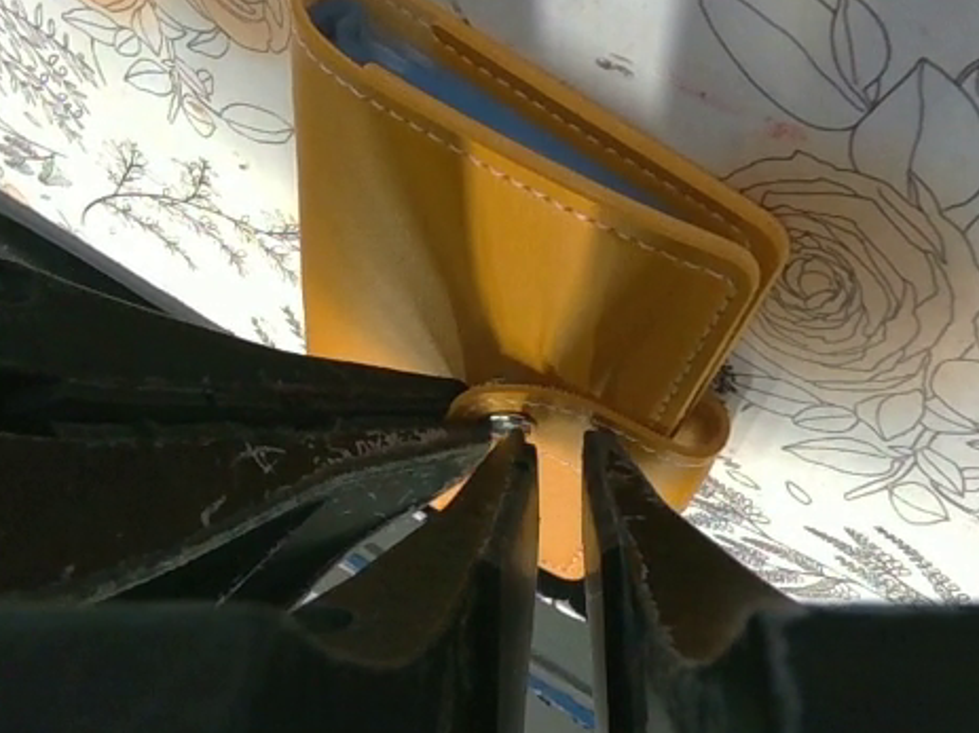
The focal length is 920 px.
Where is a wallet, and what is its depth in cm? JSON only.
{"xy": [540, 260], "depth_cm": 12.3}
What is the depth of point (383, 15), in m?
0.123
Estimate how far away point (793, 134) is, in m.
0.109
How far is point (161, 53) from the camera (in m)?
0.176
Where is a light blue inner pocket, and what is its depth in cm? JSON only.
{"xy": [341, 17], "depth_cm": 12.3}
